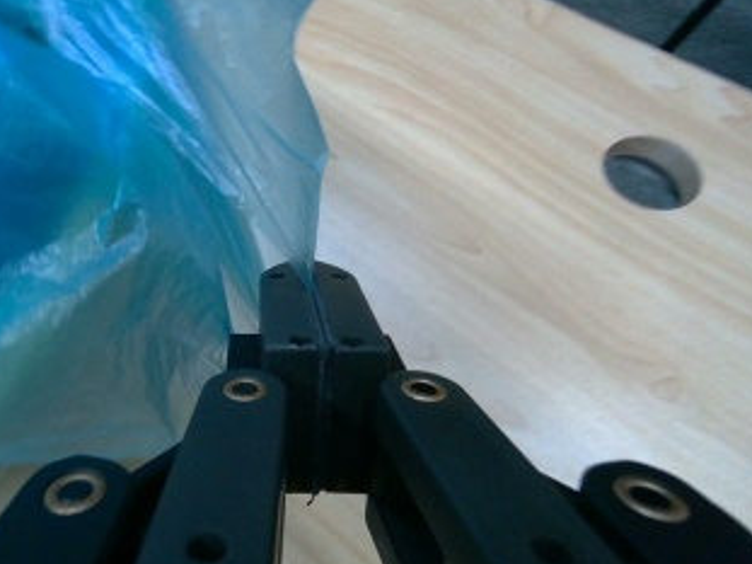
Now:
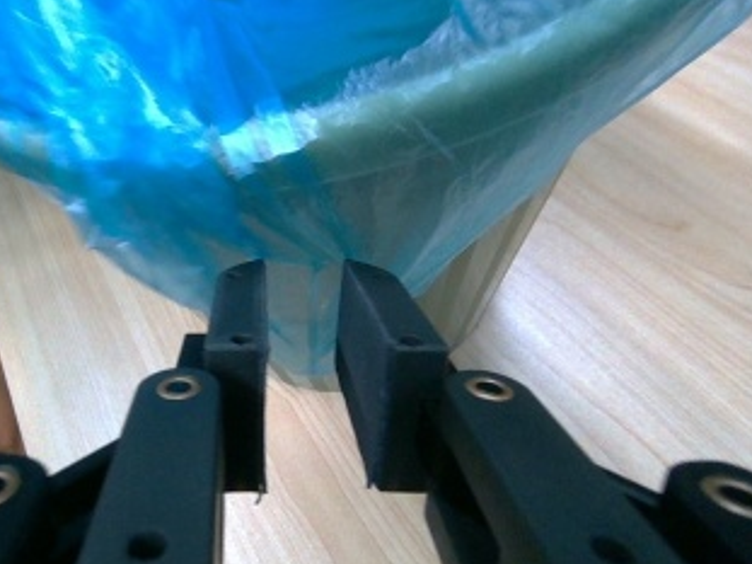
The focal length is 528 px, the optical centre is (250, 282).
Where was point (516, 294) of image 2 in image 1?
hidden
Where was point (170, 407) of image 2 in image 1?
on the gripper
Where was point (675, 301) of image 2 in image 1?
hidden
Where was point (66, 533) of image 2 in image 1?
on the gripper
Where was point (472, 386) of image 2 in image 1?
on the gripper
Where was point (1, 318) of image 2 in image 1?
out of view
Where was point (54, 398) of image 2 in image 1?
out of view
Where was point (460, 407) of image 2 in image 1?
on the gripper
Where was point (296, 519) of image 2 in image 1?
out of view
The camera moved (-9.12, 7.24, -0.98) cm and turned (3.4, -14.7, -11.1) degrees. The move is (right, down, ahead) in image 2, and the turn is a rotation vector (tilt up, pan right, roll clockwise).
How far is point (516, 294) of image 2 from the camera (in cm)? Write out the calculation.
Match in image 1: hidden, so can't triangulate
Depth ~ 26.5 cm
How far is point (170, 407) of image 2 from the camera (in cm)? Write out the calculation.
Match in image 1: it moves with the camera, so can't triangulate
Depth ~ 6.6 cm
